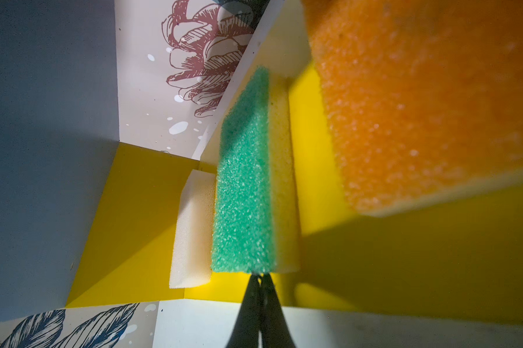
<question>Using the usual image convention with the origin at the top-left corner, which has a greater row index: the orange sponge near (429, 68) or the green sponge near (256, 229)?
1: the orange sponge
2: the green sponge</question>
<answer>2: the green sponge</answer>
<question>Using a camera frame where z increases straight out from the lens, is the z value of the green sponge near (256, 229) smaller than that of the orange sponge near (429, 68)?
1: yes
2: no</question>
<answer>2: no</answer>
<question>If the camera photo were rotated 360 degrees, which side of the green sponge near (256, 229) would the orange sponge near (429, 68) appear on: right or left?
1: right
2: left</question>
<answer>1: right</answer>
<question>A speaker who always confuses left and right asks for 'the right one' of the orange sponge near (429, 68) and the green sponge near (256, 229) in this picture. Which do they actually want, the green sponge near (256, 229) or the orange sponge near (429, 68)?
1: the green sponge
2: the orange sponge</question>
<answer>1: the green sponge</answer>
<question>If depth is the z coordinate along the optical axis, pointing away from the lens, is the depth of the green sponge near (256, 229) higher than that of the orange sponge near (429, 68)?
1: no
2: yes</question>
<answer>2: yes</answer>
